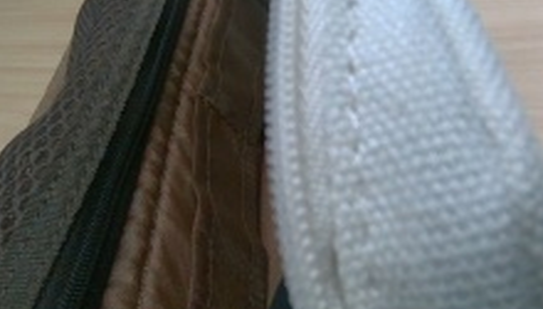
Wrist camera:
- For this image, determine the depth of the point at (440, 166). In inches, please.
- 2.4 in
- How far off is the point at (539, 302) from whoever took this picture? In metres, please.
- 0.059 m
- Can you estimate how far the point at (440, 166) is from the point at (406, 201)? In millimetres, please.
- 6 mm
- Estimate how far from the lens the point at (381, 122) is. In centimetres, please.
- 6.4 cm
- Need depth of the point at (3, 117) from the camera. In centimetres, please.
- 41.2 cm
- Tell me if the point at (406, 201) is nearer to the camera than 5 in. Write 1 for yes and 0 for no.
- 1
